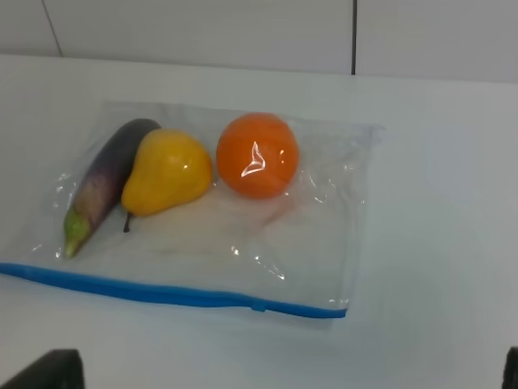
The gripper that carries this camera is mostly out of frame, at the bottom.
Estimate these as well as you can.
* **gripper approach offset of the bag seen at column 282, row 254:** 36.5 centimetres
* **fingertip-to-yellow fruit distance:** 42.6 centimetres
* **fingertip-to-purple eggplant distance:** 43.8 centimetres
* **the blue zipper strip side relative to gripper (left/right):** left
